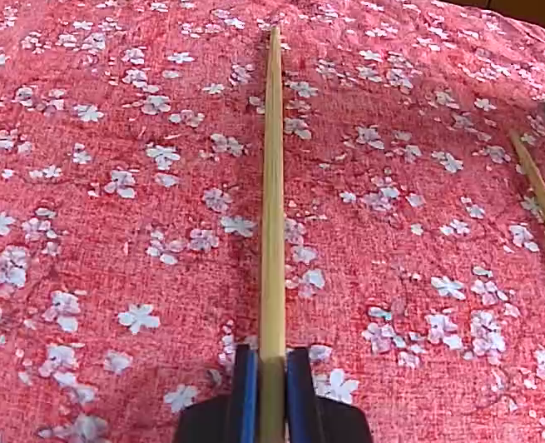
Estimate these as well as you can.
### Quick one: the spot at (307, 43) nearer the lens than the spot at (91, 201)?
No

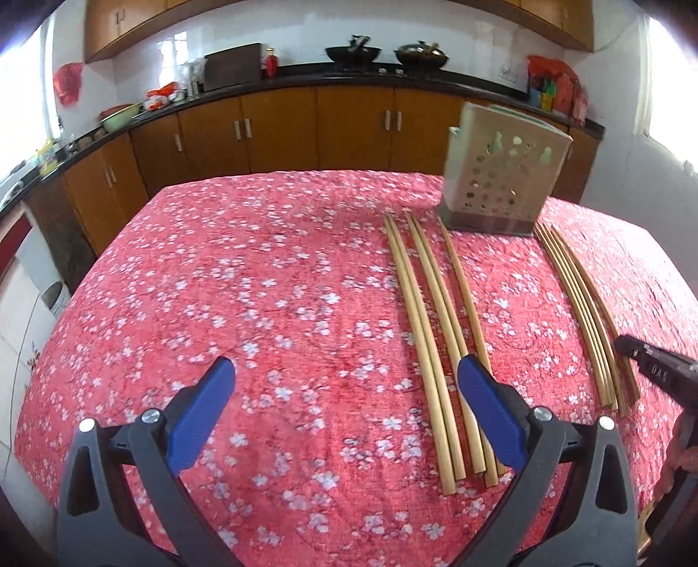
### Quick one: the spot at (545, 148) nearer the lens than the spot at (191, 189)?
Yes

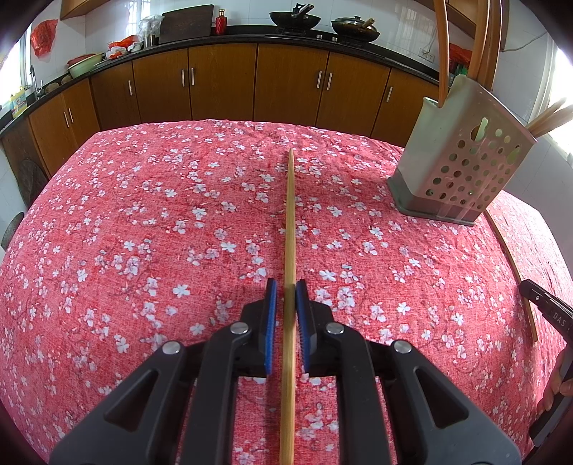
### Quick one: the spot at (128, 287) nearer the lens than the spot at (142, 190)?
Yes

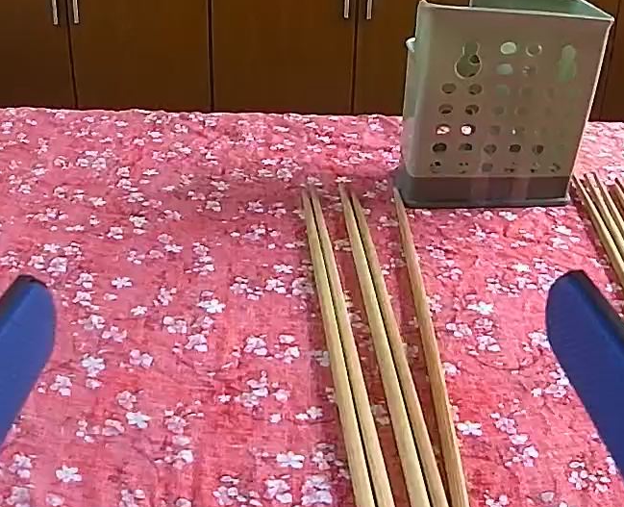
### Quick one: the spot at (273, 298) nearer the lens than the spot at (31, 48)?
Yes

